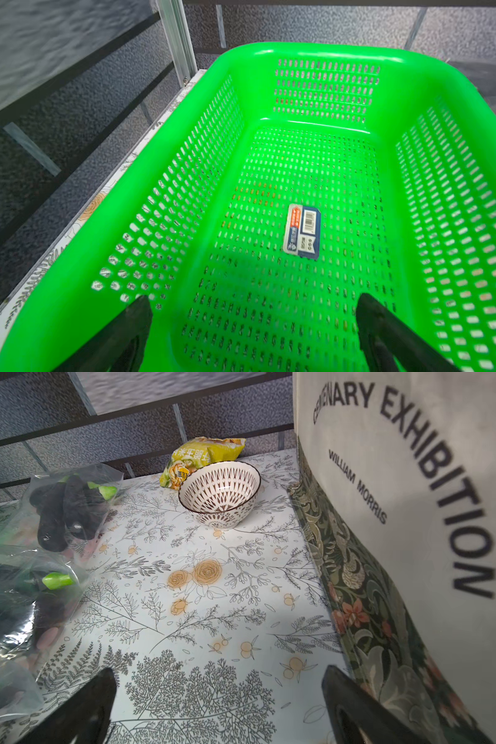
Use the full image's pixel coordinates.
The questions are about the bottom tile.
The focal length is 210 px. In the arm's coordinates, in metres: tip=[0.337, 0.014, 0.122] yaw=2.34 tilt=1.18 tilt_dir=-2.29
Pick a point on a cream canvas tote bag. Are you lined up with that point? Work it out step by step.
Cream canvas tote bag: pixel (400, 501)
Going straight down, the gripper lands at: (243, 713)
Error right in the image ~ 0.105 m
Error up in the image ~ 0.075 m
Image right, in the arm's axes = (cos(yaw), sin(yaw)) = (cos(2.34), sin(2.34)) = (-0.696, 0.718)
Image up, in the arm's axes = (-sin(yaw), cos(yaw)) = (-0.718, -0.696)
Move = error right * image right + error up * image up = 0.105 * (-0.696, 0.718) + 0.075 * (-0.718, -0.696) = (-0.127, 0.023) m
New position = tip + move = (0.337, 0.014) + (-0.127, 0.023) = (0.210, 0.037) m
Distance to move = sqrt((-0.127)**2 + 0.023**2) = 0.129 m
Lined up (within 0.02 m)? 0.129 >= 0.02, so no
